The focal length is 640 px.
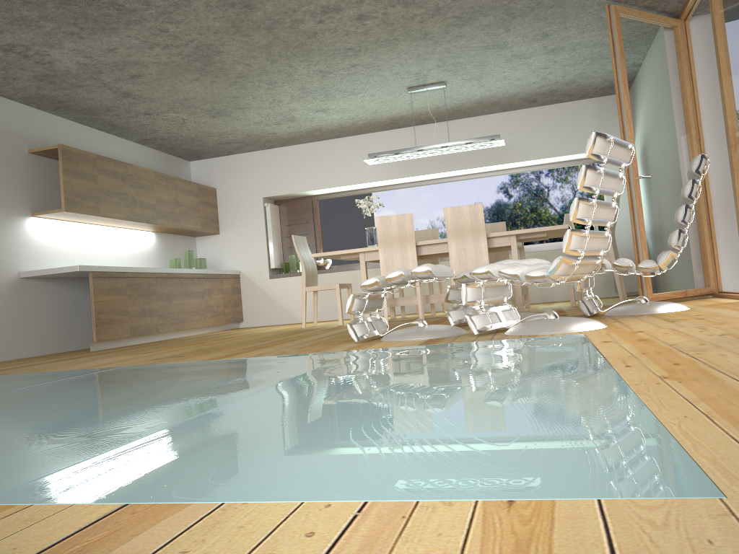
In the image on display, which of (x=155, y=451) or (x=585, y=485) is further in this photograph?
(x=155, y=451)

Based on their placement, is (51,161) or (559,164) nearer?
(51,161)

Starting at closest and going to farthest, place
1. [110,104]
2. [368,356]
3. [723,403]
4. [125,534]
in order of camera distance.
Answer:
[125,534] < [723,403] < [368,356] < [110,104]

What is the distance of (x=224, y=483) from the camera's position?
1023 mm

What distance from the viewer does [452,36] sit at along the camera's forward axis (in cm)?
554

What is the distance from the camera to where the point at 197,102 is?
6653 mm

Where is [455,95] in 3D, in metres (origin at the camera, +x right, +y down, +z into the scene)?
(0.97, -1.84, 7.25)

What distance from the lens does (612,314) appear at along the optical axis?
4261 mm

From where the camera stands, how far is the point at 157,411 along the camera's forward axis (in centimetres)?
186

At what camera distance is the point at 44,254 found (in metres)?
6.31

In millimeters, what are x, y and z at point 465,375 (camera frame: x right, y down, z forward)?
(304, 372, 2020)

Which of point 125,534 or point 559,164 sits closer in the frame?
point 125,534

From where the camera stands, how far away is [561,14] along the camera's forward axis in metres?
5.28

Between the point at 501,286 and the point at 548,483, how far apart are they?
300 centimetres

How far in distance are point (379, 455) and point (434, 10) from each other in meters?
4.53

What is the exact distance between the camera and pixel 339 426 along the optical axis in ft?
4.58

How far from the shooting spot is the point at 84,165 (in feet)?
21.1

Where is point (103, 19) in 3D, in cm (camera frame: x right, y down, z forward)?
(-193, -173, 463)

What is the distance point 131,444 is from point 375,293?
2.79 metres

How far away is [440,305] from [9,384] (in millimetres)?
5735

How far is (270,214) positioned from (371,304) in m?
5.14

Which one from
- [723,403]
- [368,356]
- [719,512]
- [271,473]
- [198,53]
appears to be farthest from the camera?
[198,53]

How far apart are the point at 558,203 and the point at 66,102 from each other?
5.87m
